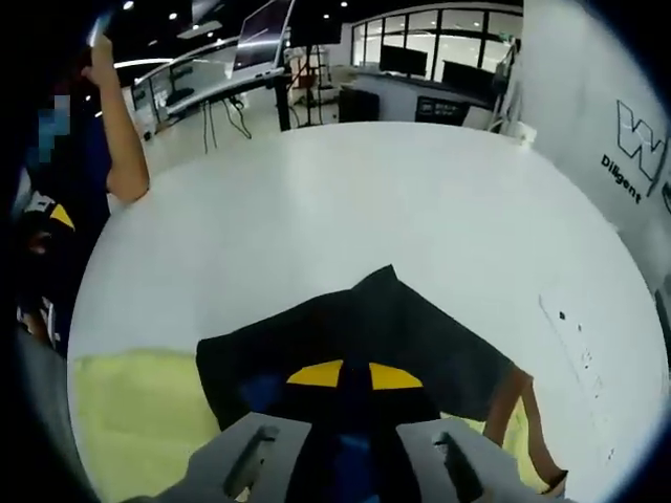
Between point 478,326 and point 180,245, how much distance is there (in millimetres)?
283

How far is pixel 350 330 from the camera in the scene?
132 mm

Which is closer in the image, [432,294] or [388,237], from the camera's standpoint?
[432,294]

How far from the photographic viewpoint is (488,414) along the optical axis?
0.306 ft

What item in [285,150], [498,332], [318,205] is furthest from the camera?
[285,150]

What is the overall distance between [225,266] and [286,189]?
121 millimetres

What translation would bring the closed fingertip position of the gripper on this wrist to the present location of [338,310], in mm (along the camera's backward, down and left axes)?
(-15, -24, 17)

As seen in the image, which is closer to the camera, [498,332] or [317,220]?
[498,332]

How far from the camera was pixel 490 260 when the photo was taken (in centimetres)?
18.1

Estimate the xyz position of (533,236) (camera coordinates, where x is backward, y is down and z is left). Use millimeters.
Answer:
(-210, -33, -240)

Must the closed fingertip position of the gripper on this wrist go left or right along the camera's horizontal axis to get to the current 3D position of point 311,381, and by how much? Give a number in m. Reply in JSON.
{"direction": "left", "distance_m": 0.027}

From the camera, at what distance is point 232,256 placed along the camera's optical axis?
0.18 m

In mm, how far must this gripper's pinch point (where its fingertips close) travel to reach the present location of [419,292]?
62

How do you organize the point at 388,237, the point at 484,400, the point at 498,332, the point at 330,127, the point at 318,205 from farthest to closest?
the point at 330,127 > the point at 318,205 > the point at 388,237 > the point at 498,332 > the point at 484,400

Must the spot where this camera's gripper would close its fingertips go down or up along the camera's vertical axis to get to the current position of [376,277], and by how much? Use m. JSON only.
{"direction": "up", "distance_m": 0.044}

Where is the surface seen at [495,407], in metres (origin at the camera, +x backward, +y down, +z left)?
(-0.095, 0.093, -0.095)

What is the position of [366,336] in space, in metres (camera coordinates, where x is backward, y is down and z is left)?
(-0.129, 0.045, -0.012)

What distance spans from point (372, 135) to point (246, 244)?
1.085ft

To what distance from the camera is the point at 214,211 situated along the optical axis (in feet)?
0.72

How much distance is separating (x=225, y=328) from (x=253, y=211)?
0.431ft

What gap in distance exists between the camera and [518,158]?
418mm

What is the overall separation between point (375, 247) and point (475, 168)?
28.5 cm

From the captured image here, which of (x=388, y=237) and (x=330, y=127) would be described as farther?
(x=330, y=127)

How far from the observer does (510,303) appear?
0.15m

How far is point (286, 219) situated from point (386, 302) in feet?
0.41

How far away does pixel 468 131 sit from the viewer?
503mm

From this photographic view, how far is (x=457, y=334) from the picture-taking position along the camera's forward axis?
13.3cm
